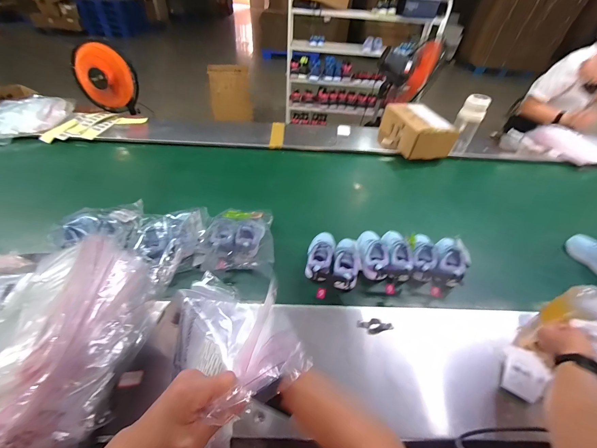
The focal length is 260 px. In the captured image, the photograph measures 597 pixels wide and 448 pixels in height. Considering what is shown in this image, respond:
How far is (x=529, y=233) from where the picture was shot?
3.008ft

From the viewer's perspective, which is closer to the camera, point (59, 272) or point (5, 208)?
point (59, 272)

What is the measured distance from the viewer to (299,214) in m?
1.29

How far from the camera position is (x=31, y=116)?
1.10 meters

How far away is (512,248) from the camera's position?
3.115 feet

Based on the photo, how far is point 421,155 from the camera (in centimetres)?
111.2

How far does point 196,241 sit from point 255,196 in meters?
0.54

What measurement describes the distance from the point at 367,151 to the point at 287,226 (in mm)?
510

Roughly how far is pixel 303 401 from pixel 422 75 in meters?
1.76

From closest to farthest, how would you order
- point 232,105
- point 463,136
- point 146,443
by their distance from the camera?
point 146,443 → point 463,136 → point 232,105

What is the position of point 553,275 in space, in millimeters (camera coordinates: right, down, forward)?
(805, 162, 830)

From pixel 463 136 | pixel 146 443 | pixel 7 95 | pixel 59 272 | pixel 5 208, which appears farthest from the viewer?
pixel 7 95

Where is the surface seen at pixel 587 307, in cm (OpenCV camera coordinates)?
(54.7, 15.9, 49.8)

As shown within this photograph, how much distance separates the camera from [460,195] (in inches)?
43.19

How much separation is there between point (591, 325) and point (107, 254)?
0.85m

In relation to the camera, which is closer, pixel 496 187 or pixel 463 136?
pixel 496 187

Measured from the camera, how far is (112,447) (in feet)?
0.82

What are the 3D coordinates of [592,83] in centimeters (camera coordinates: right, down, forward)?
(140.5, -67.0, 125.6)

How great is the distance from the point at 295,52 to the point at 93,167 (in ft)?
5.46

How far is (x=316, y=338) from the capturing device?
0.57 m

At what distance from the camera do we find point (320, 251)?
686mm

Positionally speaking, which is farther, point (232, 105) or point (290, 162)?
point (232, 105)

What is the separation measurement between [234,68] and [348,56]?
1.09 metres
